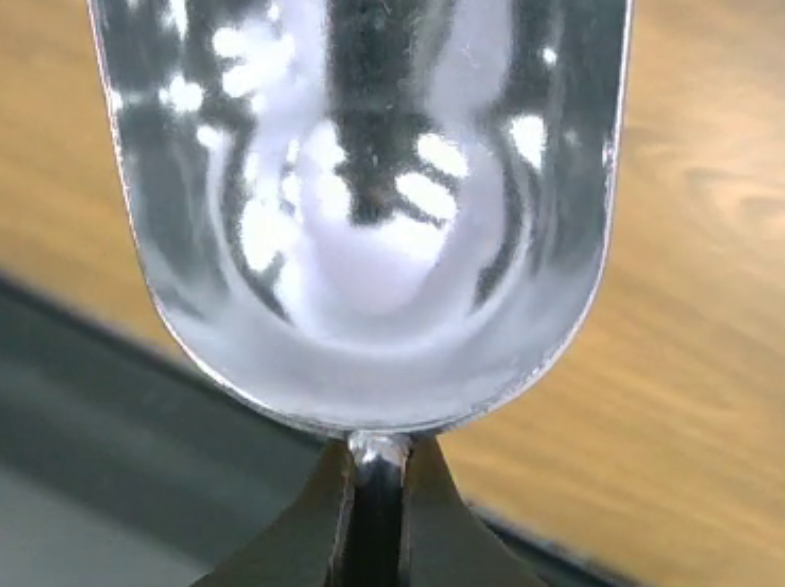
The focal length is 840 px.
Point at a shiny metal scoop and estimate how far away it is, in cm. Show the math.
Location: (363, 28)
Opposite edges: (113, 131), (618, 131)
Size in pixels = 618 - 113 = 505 px
Actual size ≈ 5.9 cm
Distance from the camera = focal length · actual size / size in pixels = 840 · 5.9 / 505 = 9.8 cm
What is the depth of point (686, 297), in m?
0.31
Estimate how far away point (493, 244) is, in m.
0.10
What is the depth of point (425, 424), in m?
0.11
